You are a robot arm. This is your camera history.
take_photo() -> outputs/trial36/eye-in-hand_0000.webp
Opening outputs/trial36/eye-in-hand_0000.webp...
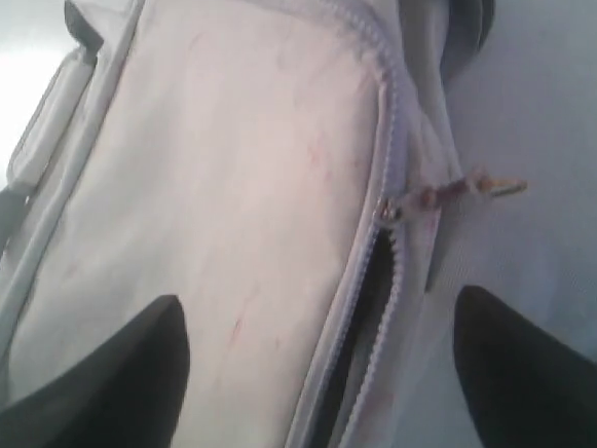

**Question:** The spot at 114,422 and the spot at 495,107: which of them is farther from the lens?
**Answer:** the spot at 495,107

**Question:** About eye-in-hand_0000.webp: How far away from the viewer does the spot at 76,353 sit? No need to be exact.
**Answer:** 283 mm

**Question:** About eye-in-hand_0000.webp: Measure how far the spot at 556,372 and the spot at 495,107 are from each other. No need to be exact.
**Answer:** 203 mm

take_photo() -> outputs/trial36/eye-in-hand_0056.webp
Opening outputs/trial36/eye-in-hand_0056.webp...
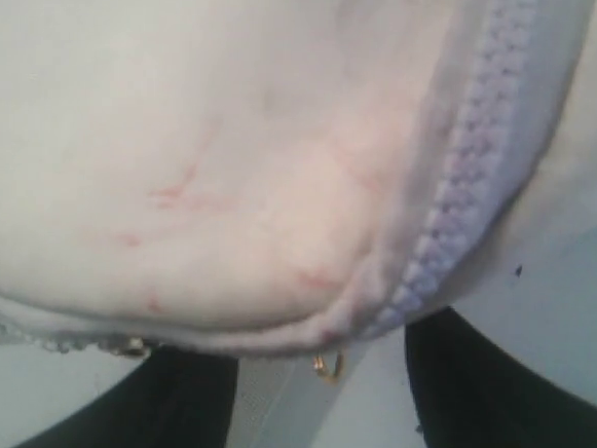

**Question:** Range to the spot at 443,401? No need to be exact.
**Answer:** 93 mm

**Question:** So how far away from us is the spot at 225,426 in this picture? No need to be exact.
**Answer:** 111 mm

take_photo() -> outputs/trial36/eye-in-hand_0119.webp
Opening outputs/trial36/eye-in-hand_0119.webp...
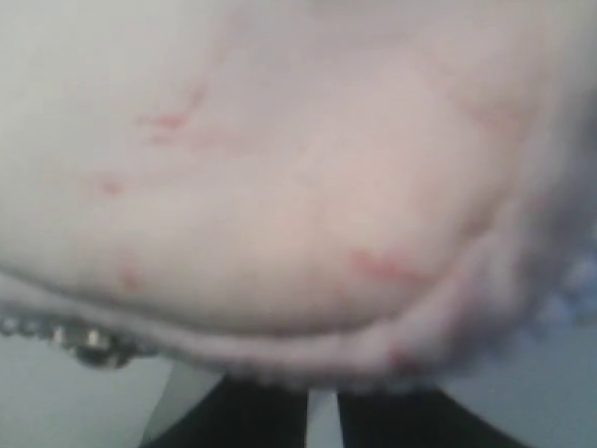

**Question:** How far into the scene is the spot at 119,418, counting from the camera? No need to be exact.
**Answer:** 171 mm

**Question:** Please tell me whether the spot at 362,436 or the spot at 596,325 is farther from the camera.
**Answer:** the spot at 596,325

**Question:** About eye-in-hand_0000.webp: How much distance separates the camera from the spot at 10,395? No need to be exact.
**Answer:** 308 mm

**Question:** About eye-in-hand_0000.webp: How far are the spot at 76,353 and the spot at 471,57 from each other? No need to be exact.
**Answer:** 265 mm

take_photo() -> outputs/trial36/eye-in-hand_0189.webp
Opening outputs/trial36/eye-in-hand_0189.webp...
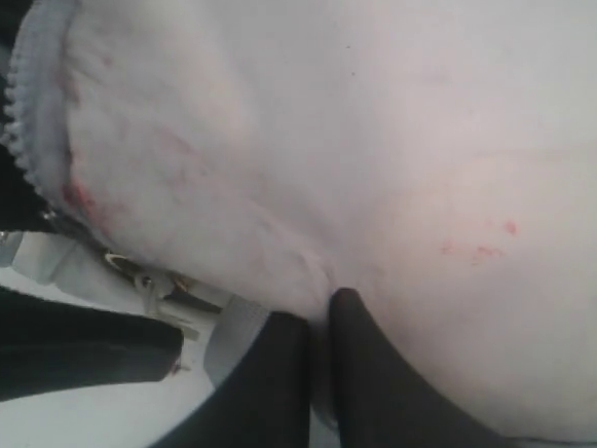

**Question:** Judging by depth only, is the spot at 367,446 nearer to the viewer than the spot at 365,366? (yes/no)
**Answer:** yes

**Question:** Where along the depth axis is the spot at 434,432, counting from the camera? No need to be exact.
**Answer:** 65 mm

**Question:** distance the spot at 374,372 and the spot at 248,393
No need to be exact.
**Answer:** 20 mm

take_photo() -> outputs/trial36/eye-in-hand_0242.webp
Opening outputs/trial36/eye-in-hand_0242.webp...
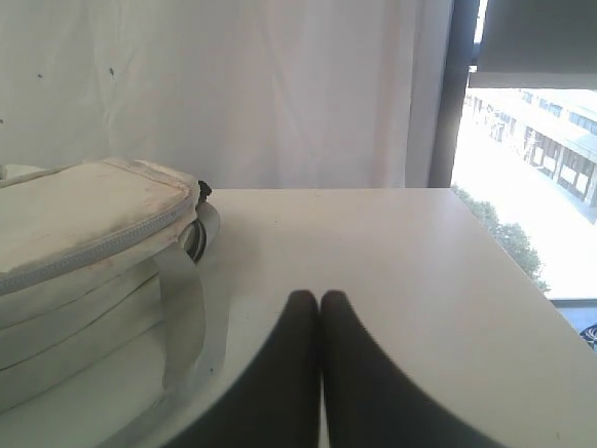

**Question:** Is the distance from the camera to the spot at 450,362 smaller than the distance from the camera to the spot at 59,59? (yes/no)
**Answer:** yes

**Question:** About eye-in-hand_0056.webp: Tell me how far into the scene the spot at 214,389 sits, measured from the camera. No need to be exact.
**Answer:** 101 mm

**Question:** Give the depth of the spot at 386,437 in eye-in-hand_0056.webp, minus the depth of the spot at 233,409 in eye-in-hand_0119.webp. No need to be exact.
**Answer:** 85 mm

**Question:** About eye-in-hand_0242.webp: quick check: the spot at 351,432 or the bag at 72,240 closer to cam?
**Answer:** the spot at 351,432

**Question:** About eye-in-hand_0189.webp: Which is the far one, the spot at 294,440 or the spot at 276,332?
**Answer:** the spot at 276,332

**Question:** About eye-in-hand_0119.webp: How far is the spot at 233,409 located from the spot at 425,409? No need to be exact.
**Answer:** 27 mm

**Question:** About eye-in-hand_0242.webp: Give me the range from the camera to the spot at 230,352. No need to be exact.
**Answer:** 430 mm

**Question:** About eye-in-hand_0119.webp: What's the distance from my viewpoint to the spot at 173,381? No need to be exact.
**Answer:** 164 mm

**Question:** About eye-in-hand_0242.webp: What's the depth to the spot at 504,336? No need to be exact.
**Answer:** 465 mm

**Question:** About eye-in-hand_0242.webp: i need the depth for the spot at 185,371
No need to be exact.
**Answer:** 406 mm

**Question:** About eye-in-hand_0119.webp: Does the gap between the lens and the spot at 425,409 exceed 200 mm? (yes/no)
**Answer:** no

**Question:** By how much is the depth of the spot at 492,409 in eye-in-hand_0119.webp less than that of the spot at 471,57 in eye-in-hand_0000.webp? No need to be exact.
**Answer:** 138 mm

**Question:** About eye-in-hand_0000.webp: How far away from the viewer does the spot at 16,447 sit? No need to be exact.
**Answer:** 66 mm

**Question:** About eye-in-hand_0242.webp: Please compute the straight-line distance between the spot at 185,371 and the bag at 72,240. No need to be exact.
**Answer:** 135 mm

